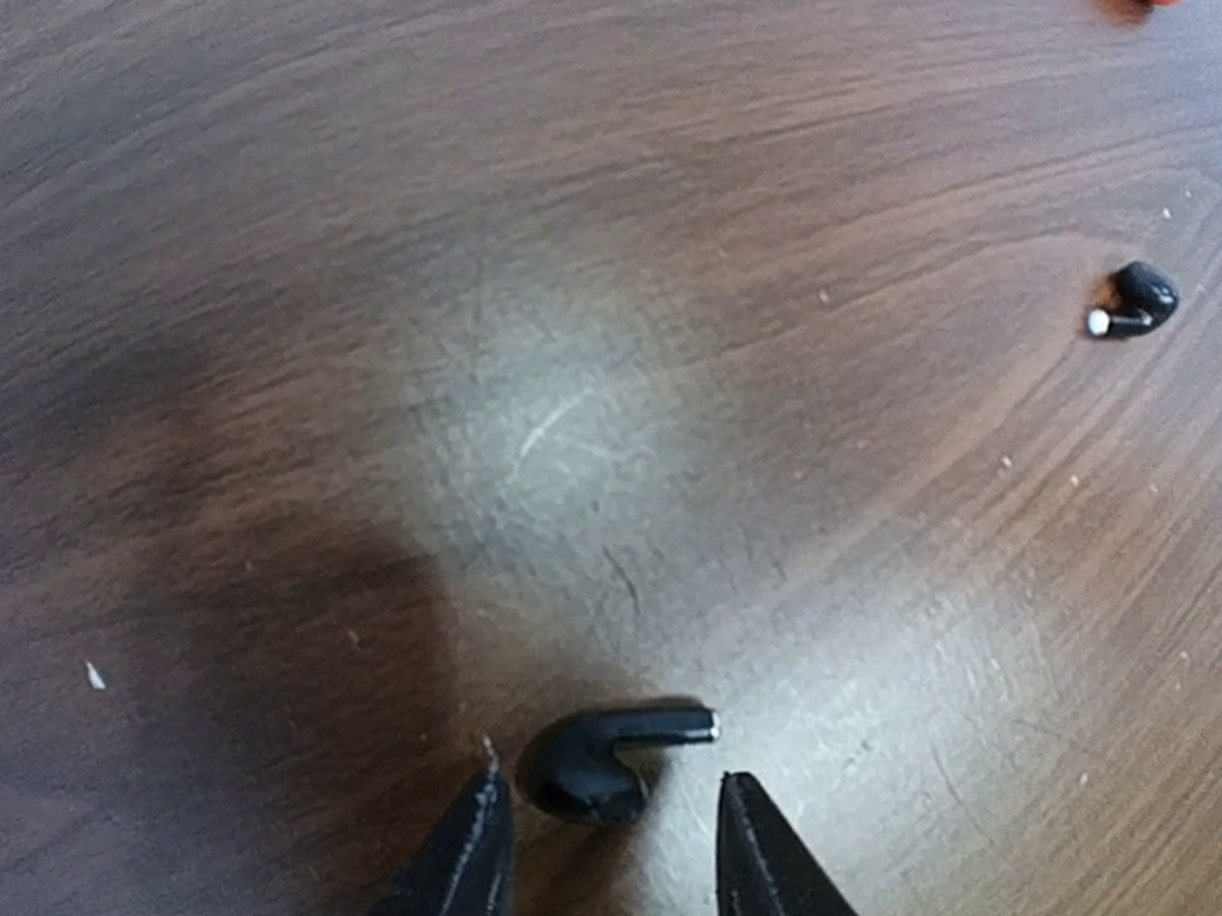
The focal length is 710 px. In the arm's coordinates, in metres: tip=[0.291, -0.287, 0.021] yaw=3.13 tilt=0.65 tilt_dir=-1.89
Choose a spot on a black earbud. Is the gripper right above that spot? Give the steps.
Black earbud: pixel (573, 775)
Spot straight below the gripper: (599, 786)
Error right in the picture ≈ -0.005 m
Error up in the picture ≈ 0.002 m
Picture right, in the arm's axes = (cos(yaw), sin(yaw)) = (cos(3.13), sin(3.13)) = (-1.000, 0.012)
Picture up, in the arm's axes = (-sin(yaw), cos(yaw)) = (-0.012, -1.000)
Move = error right × picture right + error up × picture up = -0.005 × (-1.000, 0.012) + 0.002 × (-0.012, -1.000) = (0.005, -0.002) m
New position = tip + move = (0.291, -0.287) + (0.005, -0.002) = (0.296, -0.289) m
Length of the move = √(0.005² + (-0.002)²) = 0.005 m
Lined up (within 0.02 m)? 0.005 < 0.02, so yes
